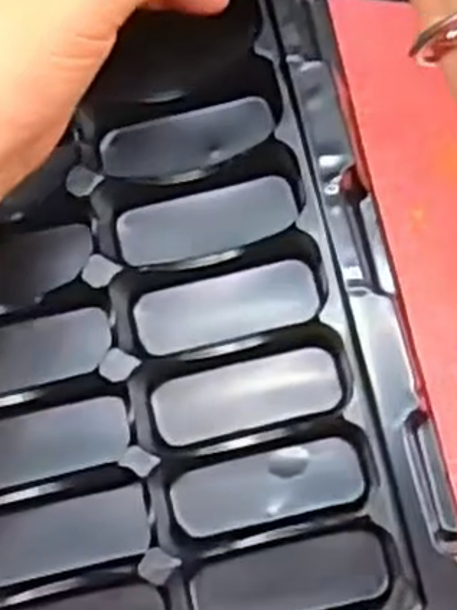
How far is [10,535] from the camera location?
350 mm

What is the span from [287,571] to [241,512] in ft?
0.09

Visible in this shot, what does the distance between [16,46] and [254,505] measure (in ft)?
0.55

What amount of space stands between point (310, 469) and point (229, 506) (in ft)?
0.10

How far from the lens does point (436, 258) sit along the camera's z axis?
34.3 cm

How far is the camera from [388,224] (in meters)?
0.35

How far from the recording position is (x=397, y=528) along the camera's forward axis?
0.30m

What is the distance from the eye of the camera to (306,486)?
0.34 m

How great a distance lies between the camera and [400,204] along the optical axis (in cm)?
34.7

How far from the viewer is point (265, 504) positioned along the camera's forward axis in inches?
13.26

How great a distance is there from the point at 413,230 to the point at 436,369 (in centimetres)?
4.9

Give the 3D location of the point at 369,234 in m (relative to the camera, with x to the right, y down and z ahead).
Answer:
(0.048, -0.024, 0.335)

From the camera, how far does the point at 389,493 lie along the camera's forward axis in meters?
0.30

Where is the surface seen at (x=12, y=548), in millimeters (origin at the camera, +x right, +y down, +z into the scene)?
(-74, 84, 349)

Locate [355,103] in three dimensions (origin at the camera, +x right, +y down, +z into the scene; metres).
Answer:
(0.046, -0.073, 0.351)

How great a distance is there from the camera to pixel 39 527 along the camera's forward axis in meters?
0.35
